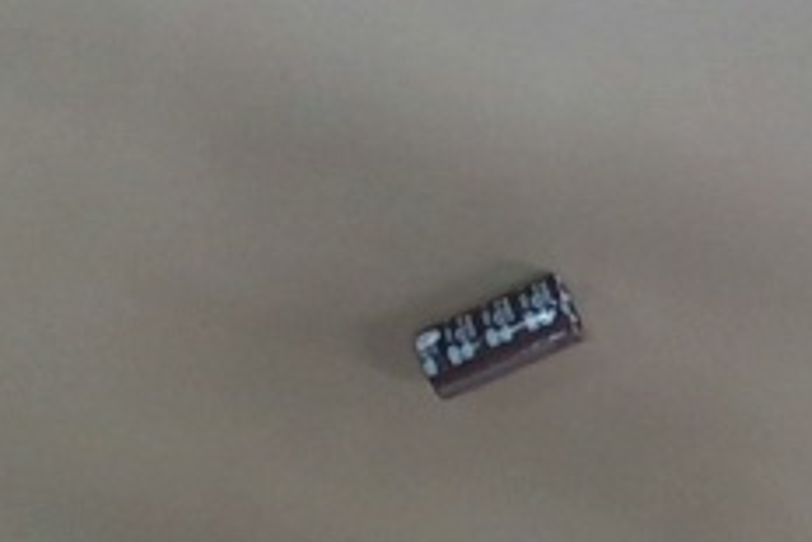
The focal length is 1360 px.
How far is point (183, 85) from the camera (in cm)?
54.2
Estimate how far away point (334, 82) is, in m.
0.539
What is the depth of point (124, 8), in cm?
53.7
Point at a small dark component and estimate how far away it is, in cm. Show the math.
Position in the image: (526, 323)
Edge pixels: (425, 369), (572, 303)
Size in the image = √((572 - 425)² + (369 - 303)²) = 161 px
Real size ≈ 6.3 cm
Distance from the camera = focal length · real size / size in the image = 1360 · 6.3 / 161 = 53.2 cm
